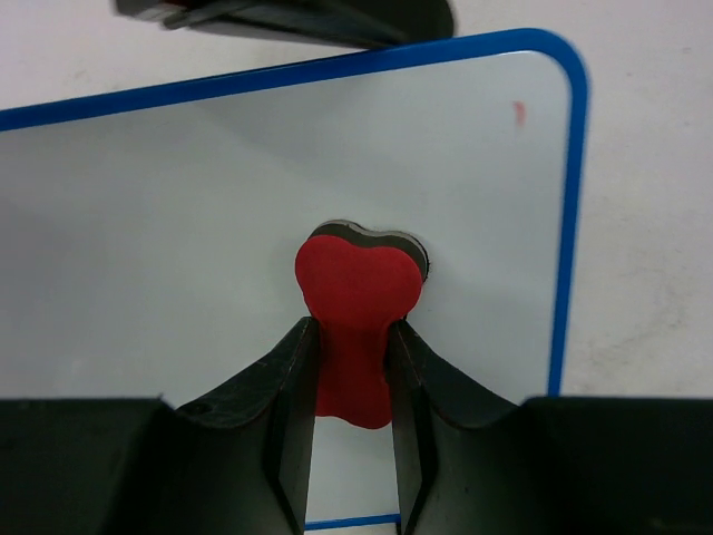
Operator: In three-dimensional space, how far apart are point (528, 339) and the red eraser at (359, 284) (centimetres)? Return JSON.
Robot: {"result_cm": 7.2}
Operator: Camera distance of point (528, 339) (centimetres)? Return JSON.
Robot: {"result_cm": 16.0}
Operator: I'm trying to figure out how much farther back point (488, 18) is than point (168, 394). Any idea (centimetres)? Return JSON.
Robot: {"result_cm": 11.3}
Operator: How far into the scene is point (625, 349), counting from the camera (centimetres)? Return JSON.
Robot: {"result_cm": 24.4}
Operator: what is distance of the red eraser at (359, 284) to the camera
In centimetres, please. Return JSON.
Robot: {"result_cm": 13.2}
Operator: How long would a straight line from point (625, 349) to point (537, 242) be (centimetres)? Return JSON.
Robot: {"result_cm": 14.8}
